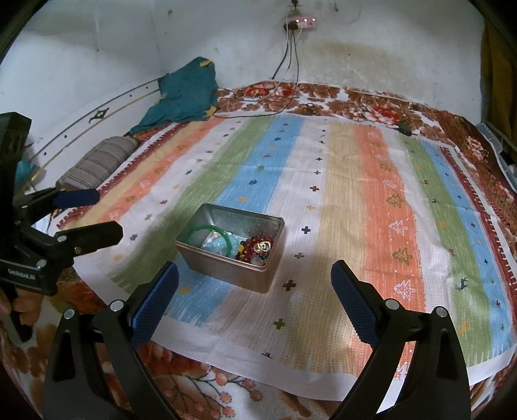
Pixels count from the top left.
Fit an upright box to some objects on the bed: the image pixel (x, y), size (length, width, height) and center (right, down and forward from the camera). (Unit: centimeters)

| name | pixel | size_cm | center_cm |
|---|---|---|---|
| metal rectangular tin | [246, 224] | [16.6, 10.8, 6.1] | [-4.6, 5.3, 29.9] |

